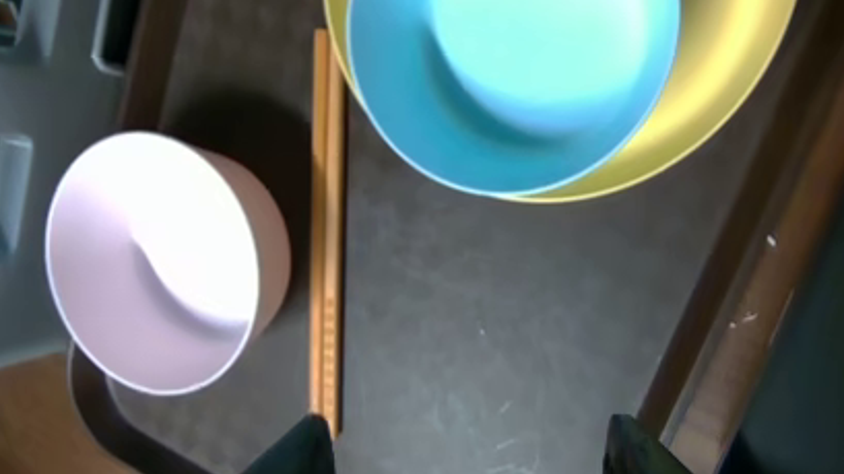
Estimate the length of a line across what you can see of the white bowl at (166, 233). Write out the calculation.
Physical size ≈ 11.7 cm
Edge pixels: (48, 227), (278, 307)
Size in the image = sqrt((278 - 48)^2 + (307 - 227)^2) = 244 px
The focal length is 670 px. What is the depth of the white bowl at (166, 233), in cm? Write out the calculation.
Depth = focal length * physical size / size in the image = 670 * 11.7 / 244 = 32.1 cm
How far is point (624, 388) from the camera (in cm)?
28.8
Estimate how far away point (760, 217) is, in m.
0.262
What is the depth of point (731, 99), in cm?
24.7
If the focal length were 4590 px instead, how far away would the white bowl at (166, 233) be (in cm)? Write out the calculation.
Depth = focal length * physical size / size in the image = 4590 * 11.7 / 244 = 220.1 cm
